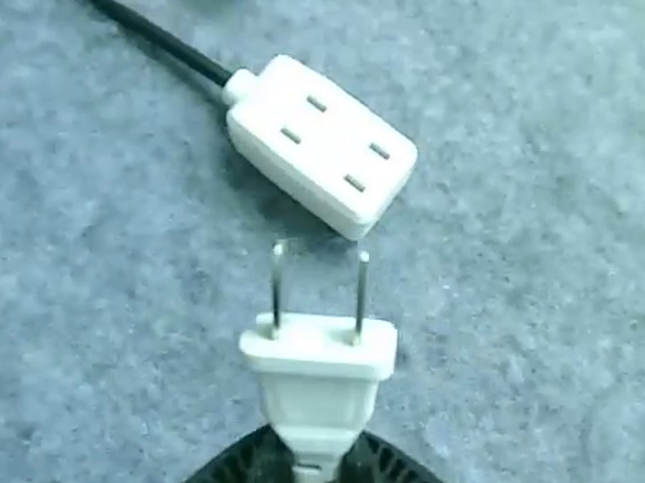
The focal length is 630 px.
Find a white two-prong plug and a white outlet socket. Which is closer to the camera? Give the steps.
White two-prong plug: at (320, 361), depth ≈ 11.0 cm
White outlet socket: at (320, 145), depth ≈ 17.3 cm
Comparison: 11.0 < 17.3
Closer to the camera: white two-prong plug
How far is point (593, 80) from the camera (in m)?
0.21
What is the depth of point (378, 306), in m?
0.19
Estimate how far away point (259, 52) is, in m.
0.19
